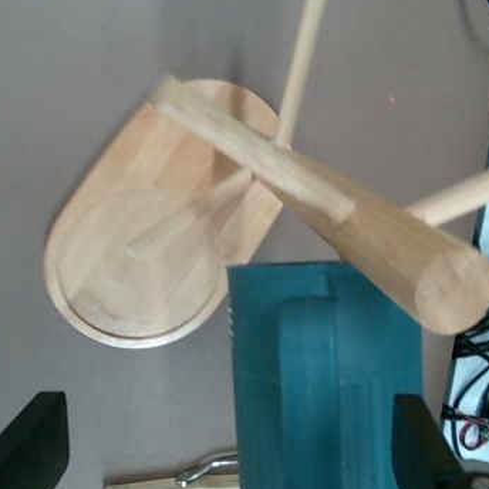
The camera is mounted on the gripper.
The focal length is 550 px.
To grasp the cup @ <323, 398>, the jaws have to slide right.
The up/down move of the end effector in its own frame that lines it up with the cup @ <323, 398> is 3 mm up.
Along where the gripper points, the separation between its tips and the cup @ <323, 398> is 13 mm.
